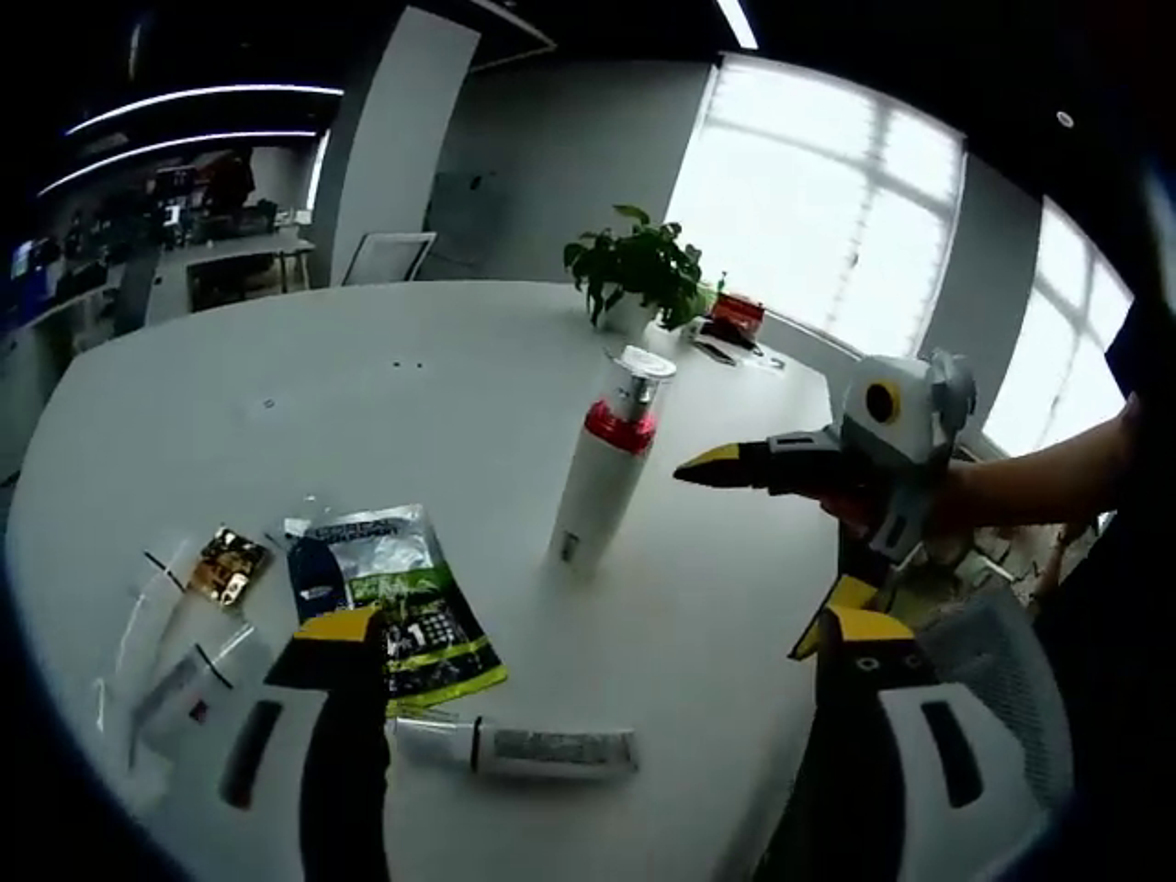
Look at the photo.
### how wide is the white pump bottle, more than 0.02 metres? (Y/N)
Y

### How far into the scene is the white tube, counting from the camera (metres)? A rough figure will do.
That's 0.14 metres.

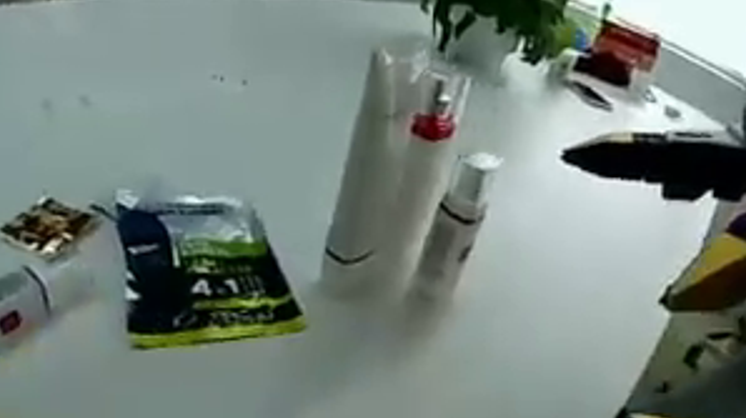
### how wide is the green sachet, more than 0.3 metres? (Y/N)
N

### How far into the scene is the green sachet, counting from the camera (metres)? A rough figure will do.
That's 0.38 metres.

